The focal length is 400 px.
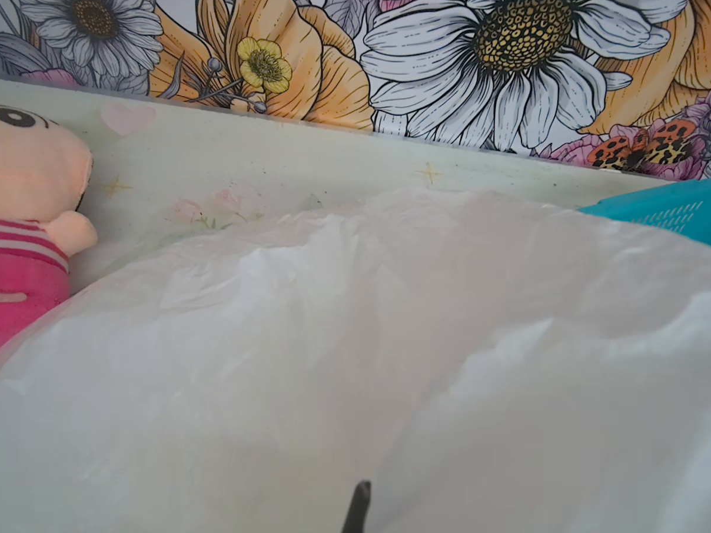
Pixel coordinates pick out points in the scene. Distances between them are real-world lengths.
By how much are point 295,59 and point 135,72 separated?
0.181 meters

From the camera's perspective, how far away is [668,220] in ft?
1.267

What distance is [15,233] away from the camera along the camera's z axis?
0.925 feet

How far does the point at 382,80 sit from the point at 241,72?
0.163 metres

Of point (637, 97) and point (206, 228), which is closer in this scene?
point (206, 228)

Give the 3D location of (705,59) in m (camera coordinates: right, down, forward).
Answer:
(0.420, -0.232, 0.455)

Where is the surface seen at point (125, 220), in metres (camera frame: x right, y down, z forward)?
(-0.203, -0.037, 0.370)

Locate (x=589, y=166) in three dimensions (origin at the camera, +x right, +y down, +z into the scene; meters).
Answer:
(0.356, -0.142, 0.584)

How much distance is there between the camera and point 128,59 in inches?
18.15

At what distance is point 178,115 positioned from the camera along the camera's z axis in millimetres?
461

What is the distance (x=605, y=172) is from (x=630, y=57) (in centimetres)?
14.7

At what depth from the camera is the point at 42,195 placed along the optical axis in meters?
0.300

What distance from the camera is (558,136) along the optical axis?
21.37 inches

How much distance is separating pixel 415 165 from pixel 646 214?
245mm

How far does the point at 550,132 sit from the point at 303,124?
33.4cm

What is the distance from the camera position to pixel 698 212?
1.311 feet

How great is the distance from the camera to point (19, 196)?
290 millimetres

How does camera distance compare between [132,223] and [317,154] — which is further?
[317,154]

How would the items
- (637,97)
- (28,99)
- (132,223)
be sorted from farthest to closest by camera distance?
(637,97) > (28,99) > (132,223)

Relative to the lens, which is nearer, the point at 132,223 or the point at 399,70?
the point at 132,223

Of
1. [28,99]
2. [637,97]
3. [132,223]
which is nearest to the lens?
[132,223]

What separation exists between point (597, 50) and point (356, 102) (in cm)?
28.6

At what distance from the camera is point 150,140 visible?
1.416 feet
